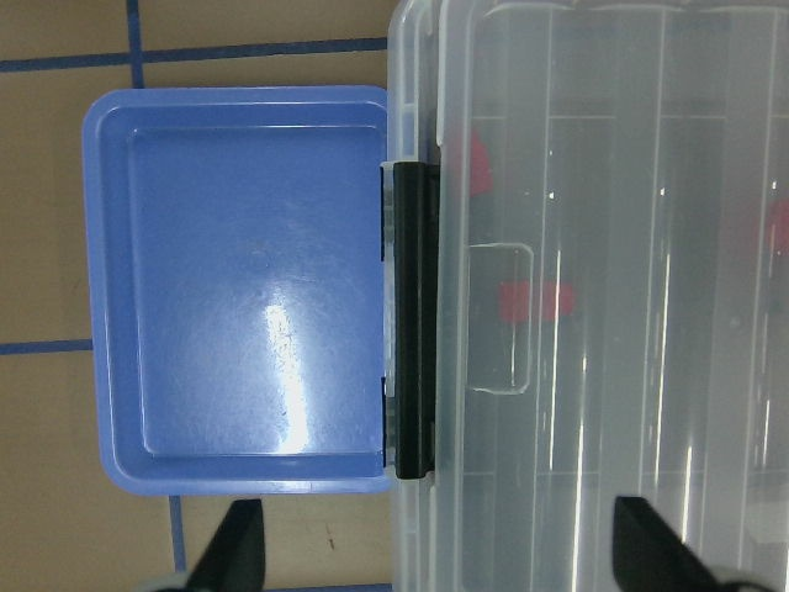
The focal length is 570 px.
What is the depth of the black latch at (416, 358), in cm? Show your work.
Real size ≈ 17.5 cm
Opposite edges: (416, 163), (416, 477)
Size in pixels = 477 - 163 = 314 px
Distance from the camera = focal length * real size / size in pixels = 570 * 17.5 / 314 = 31.8 cm
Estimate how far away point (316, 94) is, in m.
0.454
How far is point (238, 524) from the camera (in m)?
0.128
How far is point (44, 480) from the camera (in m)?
0.508
